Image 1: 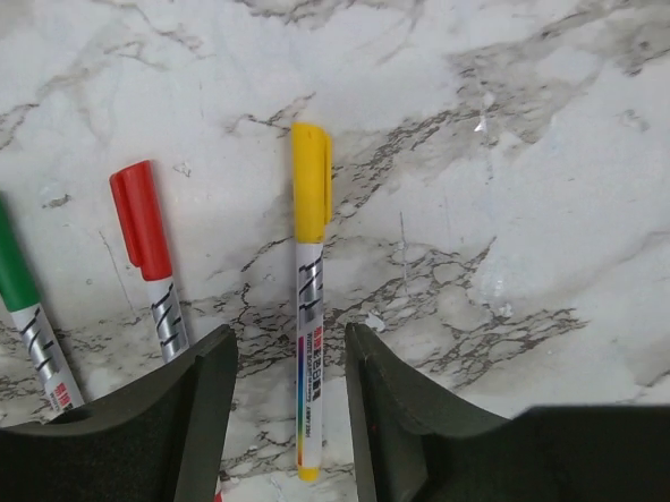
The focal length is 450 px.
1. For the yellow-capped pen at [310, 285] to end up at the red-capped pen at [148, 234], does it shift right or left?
left
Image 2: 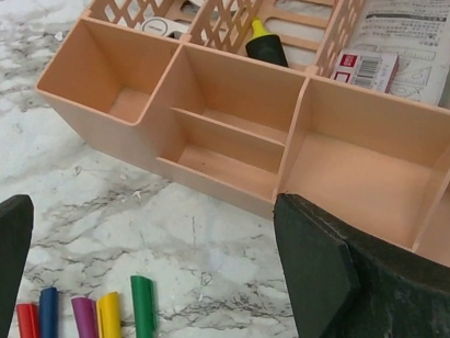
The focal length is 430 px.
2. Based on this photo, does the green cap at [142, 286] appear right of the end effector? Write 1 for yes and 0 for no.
0
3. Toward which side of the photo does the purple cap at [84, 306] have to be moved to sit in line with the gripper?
right
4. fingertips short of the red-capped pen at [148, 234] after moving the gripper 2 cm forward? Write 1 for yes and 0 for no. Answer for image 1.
1
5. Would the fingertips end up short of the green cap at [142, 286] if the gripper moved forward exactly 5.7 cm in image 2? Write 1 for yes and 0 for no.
0
